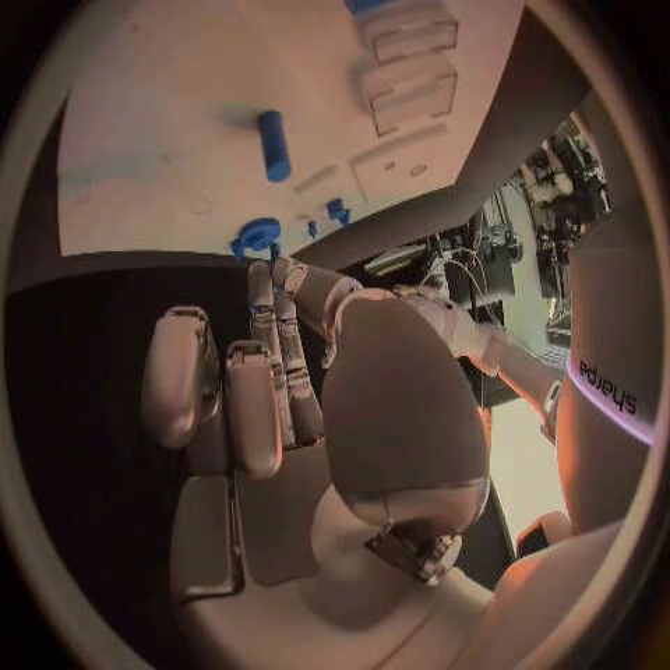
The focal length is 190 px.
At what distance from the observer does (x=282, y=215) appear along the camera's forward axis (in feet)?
0.783

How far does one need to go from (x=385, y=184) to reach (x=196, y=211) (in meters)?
0.240

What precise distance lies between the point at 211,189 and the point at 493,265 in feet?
5.820

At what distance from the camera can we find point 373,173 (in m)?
0.195

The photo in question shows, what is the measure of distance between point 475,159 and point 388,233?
29.7 cm

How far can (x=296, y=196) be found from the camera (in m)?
0.204

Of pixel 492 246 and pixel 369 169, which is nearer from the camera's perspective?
pixel 369 169

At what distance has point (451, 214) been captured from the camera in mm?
422

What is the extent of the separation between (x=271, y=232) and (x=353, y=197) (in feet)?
0.413

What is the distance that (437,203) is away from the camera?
1.110ft

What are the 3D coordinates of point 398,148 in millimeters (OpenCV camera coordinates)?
(72, -158, 155)

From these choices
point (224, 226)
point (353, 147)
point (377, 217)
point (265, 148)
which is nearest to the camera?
point (265, 148)

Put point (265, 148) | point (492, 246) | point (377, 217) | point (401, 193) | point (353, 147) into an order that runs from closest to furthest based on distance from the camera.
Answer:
1. point (265, 148)
2. point (353, 147)
3. point (401, 193)
4. point (377, 217)
5. point (492, 246)

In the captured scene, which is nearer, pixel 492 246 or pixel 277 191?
pixel 277 191

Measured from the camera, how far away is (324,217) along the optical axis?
286 millimetres

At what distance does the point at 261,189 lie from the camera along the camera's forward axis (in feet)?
0.549

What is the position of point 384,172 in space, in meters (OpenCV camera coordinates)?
(0.066, -0.159, 0.194)

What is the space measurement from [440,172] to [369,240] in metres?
0.290

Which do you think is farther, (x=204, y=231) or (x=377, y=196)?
(x=377, y=196)

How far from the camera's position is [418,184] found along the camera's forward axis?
24.1 centimetres

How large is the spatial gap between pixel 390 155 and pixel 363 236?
0.951 ft

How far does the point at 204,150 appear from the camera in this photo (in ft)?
0.300

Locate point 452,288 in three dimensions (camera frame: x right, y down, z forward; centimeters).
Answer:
(98.8, -29.5, 132.0)
